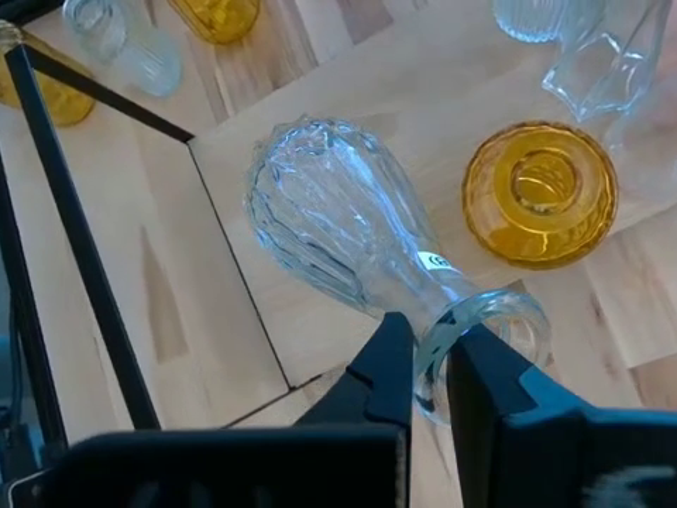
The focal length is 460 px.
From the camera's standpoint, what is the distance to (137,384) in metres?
0.195

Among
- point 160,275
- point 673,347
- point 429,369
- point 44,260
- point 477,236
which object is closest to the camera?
point 429,369

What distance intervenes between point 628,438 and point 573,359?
1.036ft

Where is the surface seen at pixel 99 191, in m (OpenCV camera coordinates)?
(-0.212, -0.056, 0.429)

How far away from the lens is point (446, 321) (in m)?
0.099

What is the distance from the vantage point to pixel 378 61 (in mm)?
320

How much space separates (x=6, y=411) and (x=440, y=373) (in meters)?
0.445

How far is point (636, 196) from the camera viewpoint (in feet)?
0.870

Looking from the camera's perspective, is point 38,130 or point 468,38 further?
point 468,38

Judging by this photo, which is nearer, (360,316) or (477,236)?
(477,236)

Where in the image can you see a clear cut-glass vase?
(330, 212)

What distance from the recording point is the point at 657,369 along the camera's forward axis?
292mm

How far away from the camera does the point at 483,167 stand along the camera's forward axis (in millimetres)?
214

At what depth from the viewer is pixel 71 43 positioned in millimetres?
447

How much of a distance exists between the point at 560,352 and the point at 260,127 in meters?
0.269

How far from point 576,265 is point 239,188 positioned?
9.80 inches

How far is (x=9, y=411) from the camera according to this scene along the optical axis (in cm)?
40.4

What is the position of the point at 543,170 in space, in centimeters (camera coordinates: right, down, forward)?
(9.0, -3.7, 19.2)
